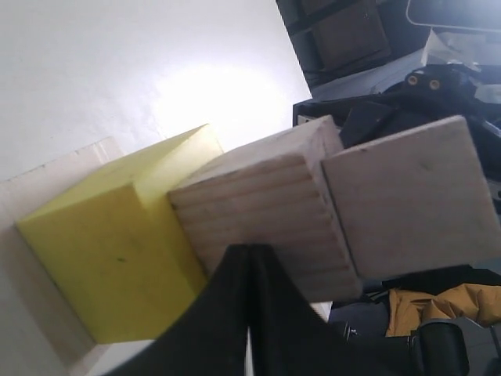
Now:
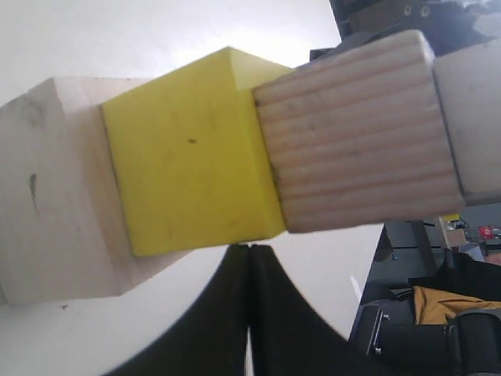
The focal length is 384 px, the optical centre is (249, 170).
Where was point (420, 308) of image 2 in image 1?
[395, 306]
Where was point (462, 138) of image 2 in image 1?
[355, 233]
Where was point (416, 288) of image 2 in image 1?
[390, 290]
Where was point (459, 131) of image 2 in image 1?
[352, 228]
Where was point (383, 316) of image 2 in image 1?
[350, 331]
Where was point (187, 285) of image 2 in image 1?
hidden
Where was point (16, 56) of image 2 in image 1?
out of view
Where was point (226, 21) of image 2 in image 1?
[178, 61]
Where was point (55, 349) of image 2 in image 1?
out of view
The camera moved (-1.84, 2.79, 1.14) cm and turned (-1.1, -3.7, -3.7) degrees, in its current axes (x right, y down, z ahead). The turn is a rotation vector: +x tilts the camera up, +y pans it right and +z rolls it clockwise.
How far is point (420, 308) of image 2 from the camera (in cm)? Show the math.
Same point in image 1: (395, 306)
Lens distortion: small
Corrected for the turn = (395, 306) rotated by (1.1, 3.7, 3.7) degrees = (414, 311)
Disparity in x = 414 − 420 = -6 px, too small to triangulate
Depth by eye ≈ 133.1 cm
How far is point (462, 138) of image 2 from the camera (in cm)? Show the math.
Same point in image 1: (355, 233)
Lens distortion: small
Corrected for the turn = (355, 233) rotated by (1.1, 3.7, 3.7) degrees = (378, 234)
Disparity in y = 234 − 138 = 96 px
Pixels from centre = 234 − 170 = 64 px
Depth = (focal length × move down − pixels from centre × move ahead) ÷ disparity = (384 × 2.79 − 64 × 1.14) ÷ 96 = (1071.36 − 72.96) ÷ 96 = 998.4 ÷ 96 = 10.4 cm
